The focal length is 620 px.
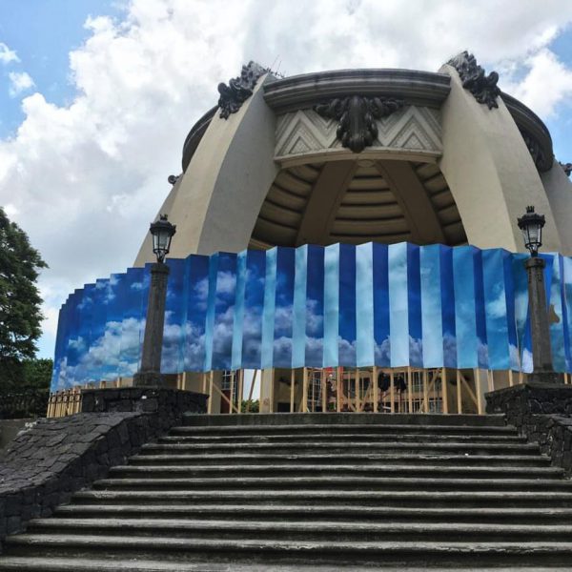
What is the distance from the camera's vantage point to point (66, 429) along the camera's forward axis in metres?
7.87

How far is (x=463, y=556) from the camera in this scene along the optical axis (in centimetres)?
520

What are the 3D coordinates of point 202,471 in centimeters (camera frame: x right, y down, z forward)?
(-96, 213, 711)

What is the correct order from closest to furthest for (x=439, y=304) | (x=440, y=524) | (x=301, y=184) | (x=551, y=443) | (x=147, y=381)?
1. (x=440, y=524)
2. (x=551, y=443)
3. (x=147, y=381)
4. (x=439, y=304)
5. (x=301, y=184)

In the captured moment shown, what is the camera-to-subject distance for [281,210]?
21.9m

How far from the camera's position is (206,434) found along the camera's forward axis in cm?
855

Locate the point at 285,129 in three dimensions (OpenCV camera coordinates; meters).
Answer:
(-0.01, -4.05, 15.97)

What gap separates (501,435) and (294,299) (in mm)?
4660

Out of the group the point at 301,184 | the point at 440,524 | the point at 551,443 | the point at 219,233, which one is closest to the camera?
the point at 440,524

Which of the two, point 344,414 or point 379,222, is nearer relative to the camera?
point 344,414

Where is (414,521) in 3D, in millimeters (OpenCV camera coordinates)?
(1210, 2227, 5840)

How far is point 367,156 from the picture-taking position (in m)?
15.7

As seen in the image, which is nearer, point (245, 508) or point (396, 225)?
point (245, 508)

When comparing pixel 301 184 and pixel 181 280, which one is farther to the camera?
pixel 301 184

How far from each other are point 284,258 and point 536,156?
32.0ft

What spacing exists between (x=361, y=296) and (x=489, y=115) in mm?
6260

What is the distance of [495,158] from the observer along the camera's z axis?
13.9 metres

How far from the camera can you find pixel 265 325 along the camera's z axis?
1154 cm

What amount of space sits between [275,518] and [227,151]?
34.0 ft

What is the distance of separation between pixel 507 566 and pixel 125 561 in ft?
10.5

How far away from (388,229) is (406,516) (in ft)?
58.8

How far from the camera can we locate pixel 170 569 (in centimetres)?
500

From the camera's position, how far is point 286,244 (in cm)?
2272
